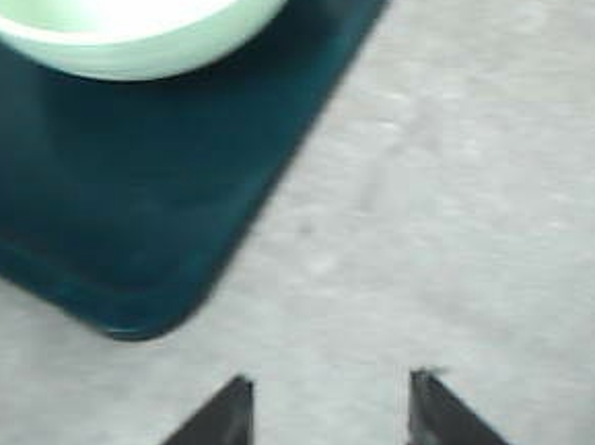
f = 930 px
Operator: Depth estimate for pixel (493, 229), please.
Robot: 308mm
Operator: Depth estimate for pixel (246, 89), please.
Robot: 339mm
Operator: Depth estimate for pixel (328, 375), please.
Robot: 293mm
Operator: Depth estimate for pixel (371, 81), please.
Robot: 338mm
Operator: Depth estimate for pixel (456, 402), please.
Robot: 116mm
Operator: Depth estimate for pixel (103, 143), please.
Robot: 335mm
